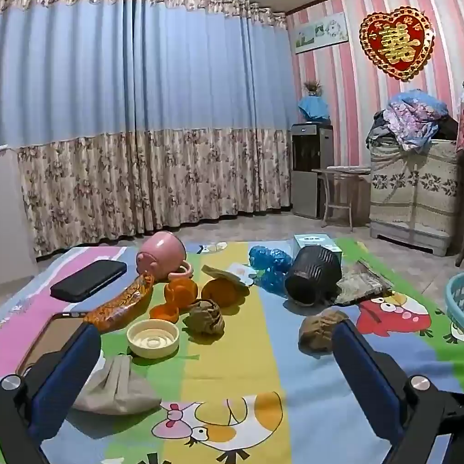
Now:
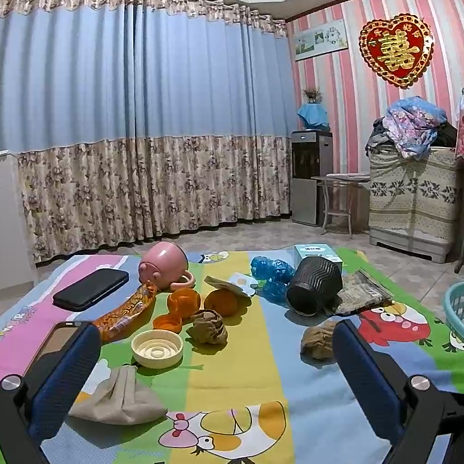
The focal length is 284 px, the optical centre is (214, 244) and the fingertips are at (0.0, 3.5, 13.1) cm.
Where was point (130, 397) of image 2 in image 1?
[124, 386]
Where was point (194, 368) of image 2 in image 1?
[190, 358]
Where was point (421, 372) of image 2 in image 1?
[421, 365]
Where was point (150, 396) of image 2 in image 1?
[144, 386]
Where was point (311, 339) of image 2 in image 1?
[309, 328]
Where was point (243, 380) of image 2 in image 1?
[240, 370]
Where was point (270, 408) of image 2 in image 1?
[266, 399]
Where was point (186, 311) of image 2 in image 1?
[183, 300]
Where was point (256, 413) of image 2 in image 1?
[252, 404]
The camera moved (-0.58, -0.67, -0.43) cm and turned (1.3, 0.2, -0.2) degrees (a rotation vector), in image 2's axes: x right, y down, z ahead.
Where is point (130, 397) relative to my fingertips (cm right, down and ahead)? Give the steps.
In image 1: (124, 386)
Lens distortion: too large to triangulate
Estimated depth ≈ 21.4 cm
Right of the camera ≈ -7.3 cm
Down from the camera ≈ 13.3 cm
From the fingertips = (right, down, depth) - fingertips = (-7.3, 13.3, 21.4) - (0.0, 3.5, 13.1) = (-7.3, 9.8, 8.3) cm
Is that point where the fingertips would close? no
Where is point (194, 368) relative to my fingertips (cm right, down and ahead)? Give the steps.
In image 1: (190, 358)
Lens distortion: small
Without the rotation = (190, 358) rotated by (-1.3, -0.2, 0.2) degrees = (188, 366)
Parallax in x = 188 - 194 = -6 px, too small to triangulate
Estimated depth ≈ 29.4 cm
Right of the camera ≈ -2.2 cm
Down from the camera ≈ 13.8 cm
From the fingertips = (right, down, depth) - fingertips = (-2.2, 13.8, 29.4) - (0.0, 3.5, 13.1) = (-2.2, 10.3, 16.3) cm
Is that point where the fingertips would close? no
